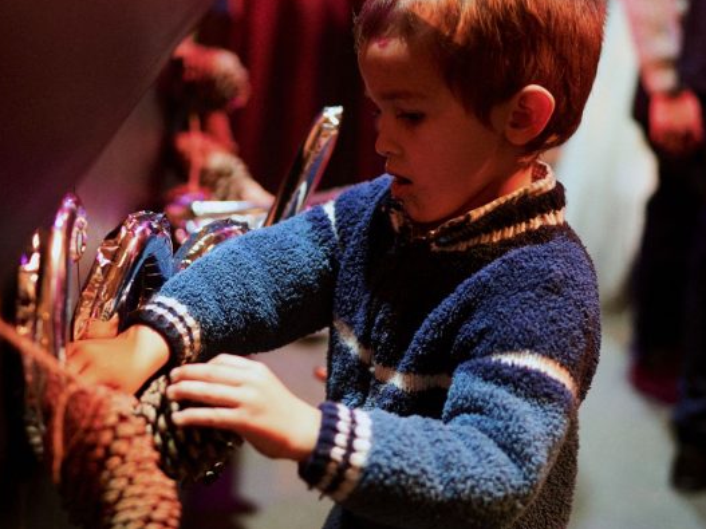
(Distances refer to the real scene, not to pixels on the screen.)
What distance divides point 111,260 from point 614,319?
1.93 meters

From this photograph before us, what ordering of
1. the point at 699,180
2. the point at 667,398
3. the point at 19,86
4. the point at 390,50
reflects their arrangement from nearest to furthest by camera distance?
the point at 19,86
the point at 390,50
the point at 699,180
the point at 667,398

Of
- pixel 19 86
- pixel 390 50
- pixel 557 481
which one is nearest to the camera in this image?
pixel 19 86

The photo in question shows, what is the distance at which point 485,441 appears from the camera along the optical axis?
453 mm

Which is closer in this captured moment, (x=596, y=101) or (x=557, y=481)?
(x=557, y=481)

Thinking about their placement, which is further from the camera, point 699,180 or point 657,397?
point 657,397

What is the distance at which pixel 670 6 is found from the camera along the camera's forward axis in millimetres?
1442

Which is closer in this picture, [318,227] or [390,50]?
[390,50]

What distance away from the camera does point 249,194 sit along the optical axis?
3.11 feet

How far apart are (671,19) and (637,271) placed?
73 cm

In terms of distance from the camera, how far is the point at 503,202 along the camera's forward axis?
544 millimetres

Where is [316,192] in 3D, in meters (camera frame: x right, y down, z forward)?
(-0.03, -0.07, 0.92)

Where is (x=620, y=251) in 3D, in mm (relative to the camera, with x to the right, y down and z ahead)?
(609, -32, 2295)

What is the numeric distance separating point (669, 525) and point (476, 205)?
1.02 meters

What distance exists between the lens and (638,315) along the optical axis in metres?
2.01

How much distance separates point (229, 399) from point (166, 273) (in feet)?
0.56

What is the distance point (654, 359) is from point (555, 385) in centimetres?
161

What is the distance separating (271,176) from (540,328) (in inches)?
31.2

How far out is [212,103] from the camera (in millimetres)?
1046

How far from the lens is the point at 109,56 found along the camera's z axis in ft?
1.90

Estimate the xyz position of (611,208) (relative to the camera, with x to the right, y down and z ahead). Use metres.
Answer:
(0.60, -0.13, 2.32)

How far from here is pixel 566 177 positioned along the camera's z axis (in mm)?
2410

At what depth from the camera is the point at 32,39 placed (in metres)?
0.44
